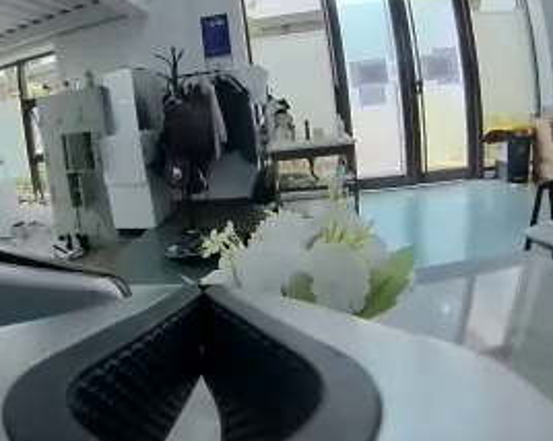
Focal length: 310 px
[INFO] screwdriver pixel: not in frame
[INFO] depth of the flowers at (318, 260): 20 cm
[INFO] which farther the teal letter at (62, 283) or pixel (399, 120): not in frame
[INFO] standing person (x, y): no standing person visible
